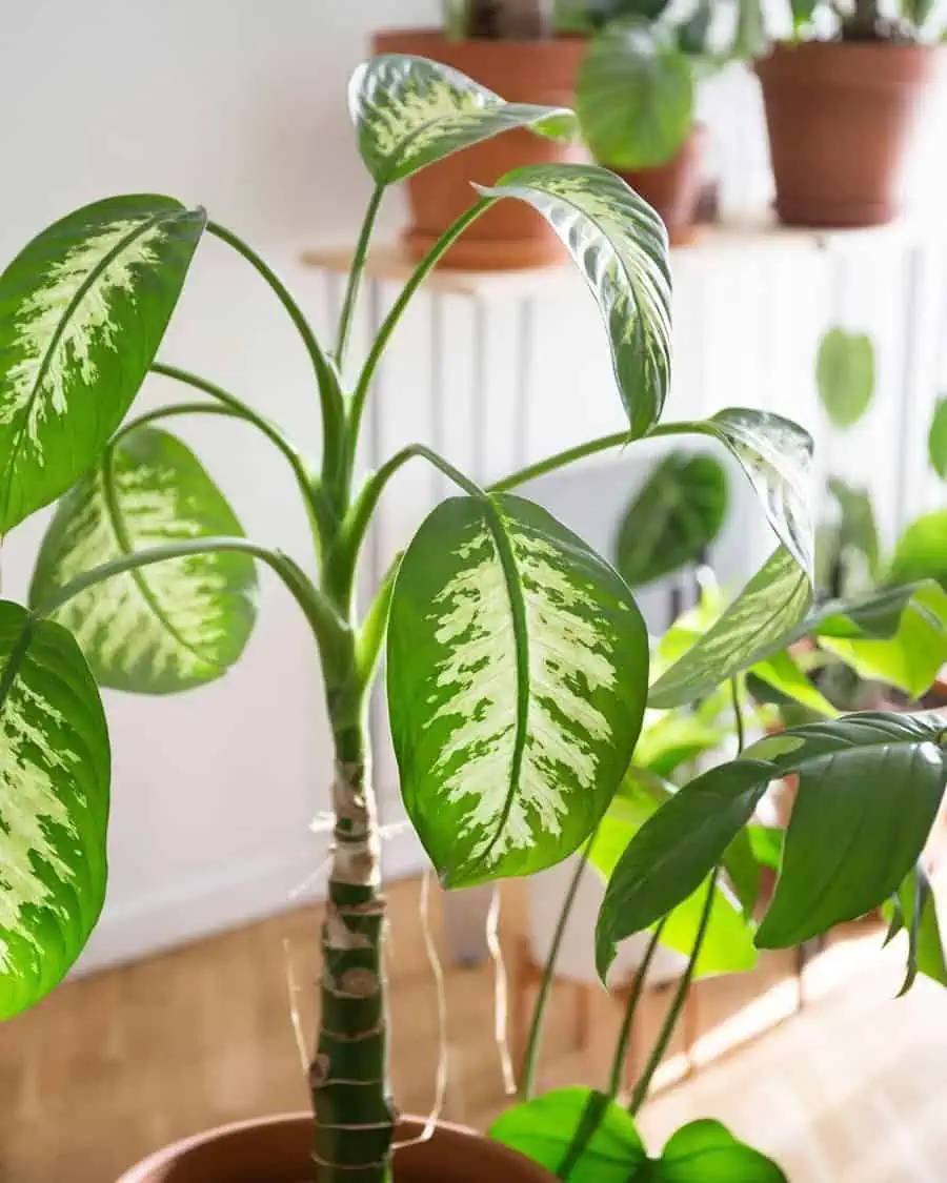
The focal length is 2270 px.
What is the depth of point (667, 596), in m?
2.564
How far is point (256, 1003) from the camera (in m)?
2.241
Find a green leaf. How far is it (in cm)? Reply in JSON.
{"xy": [508, 688], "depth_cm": 118.7}
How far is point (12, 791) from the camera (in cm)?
119.1
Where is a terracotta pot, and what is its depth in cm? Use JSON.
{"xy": [490, 155], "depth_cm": 194.3}
